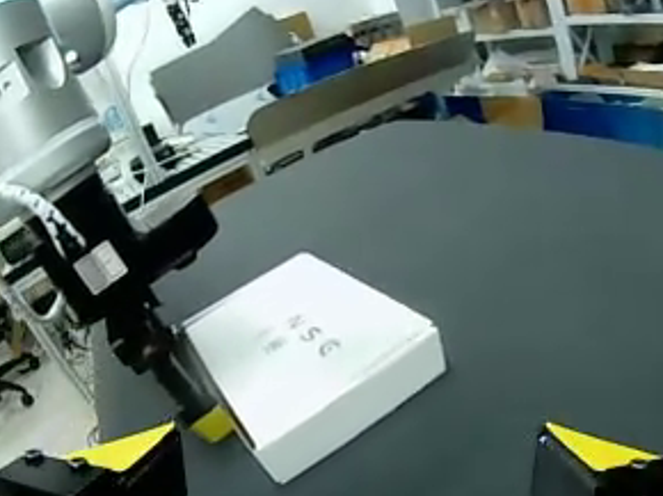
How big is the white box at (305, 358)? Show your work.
Real span ≈ 13.6 cm
Opposite edges: (228, 406), (395, 302)
Span in pixels = sqrt((395 - 228)^2 + (406 - 302)^2) = 197 px
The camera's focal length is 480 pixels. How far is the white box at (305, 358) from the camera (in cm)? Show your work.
Distance from the camera = focal length * real span / span in pixels = 480 * 13.6 / 197 = 33.1 cm
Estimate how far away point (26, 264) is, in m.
1.231
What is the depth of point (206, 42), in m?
3.045
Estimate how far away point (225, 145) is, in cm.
155.4
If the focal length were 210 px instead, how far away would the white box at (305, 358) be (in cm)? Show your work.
Distance from the camera = focal length * real span / span in pixels = 210 * 13.6 / 197 = 14.5 cm
